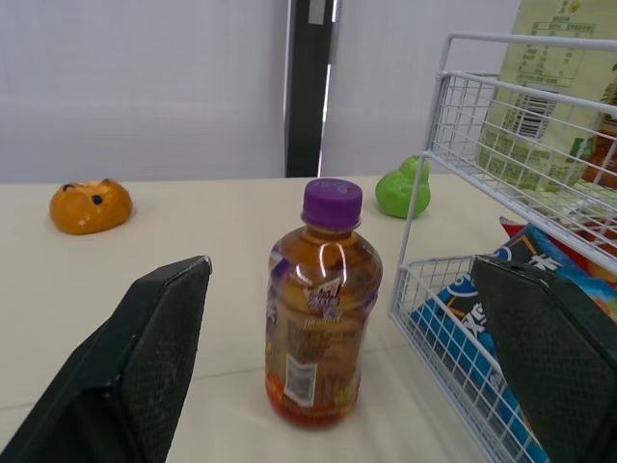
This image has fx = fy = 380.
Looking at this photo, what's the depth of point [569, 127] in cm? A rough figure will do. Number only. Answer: 20
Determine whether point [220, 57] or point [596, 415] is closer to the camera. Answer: point [596, 415]
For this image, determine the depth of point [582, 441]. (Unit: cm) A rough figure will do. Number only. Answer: 6
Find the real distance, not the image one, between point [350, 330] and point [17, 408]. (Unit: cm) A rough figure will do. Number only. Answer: 22
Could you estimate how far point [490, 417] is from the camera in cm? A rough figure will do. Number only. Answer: 23
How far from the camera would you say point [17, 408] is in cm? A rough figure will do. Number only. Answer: 24
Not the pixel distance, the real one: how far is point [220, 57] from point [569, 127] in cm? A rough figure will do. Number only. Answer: 61
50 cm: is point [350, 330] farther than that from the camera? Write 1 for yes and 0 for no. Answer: 0
